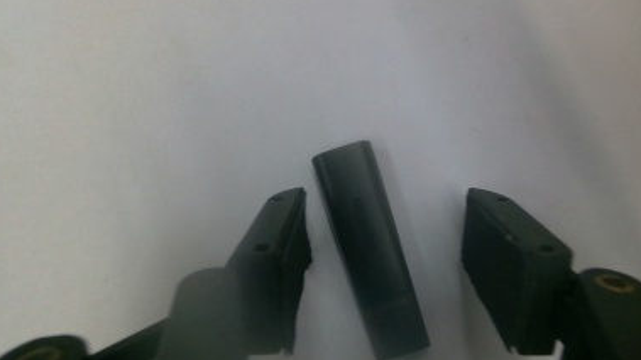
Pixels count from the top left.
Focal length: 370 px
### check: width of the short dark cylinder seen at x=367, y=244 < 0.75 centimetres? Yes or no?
No.

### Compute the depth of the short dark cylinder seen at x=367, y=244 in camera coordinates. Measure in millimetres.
Roughly 104 millimetres.

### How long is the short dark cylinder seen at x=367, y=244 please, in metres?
Roughly 0.062 metres.

